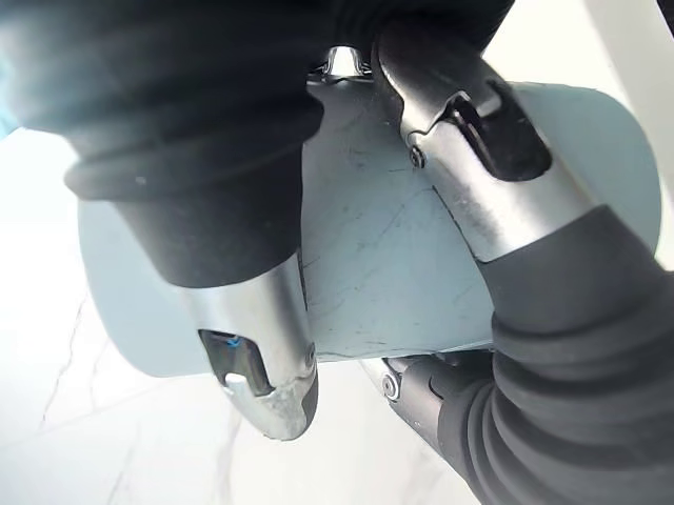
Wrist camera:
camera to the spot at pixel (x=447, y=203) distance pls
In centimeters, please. roughly 6.7cm
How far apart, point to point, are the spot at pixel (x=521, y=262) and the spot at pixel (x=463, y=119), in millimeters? roughly 29mm
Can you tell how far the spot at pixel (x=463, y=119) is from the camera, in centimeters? roughly 5.8cm
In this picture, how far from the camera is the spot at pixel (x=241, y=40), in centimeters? roughly 4.3cm
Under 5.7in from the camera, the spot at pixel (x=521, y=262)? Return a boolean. true
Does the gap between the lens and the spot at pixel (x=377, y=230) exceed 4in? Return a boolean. false
